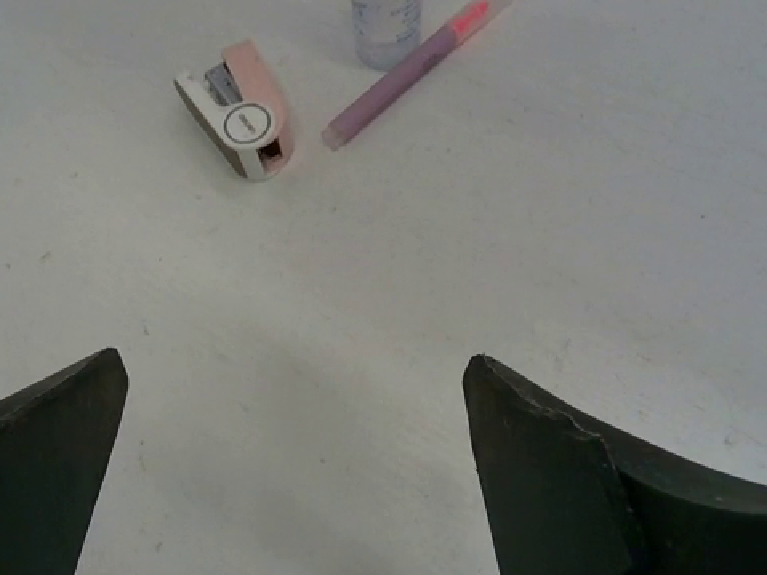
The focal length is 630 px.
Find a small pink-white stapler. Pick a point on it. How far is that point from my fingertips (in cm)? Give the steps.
Where the fingertips would meet: pixel (292, 371), depth ≈ 14.9 cm
Small pink-white stapler: pixel (239, 106), depth ≈ 27.8 cm
Ahead = object depth − fingertip depth = 27.8 − 14.9 = 12.9 cm
Right of the fingertips ≈ -2.9 cm
Down from the fingertips ≈ -10.3 cm
Distance = √(ahead² + right² + down²) = √(12.9² + (-2.9)² + (-10.3)²) = 16.8 cm
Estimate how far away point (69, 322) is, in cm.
28.3
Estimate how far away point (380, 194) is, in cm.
28.3
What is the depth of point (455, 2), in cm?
31.4
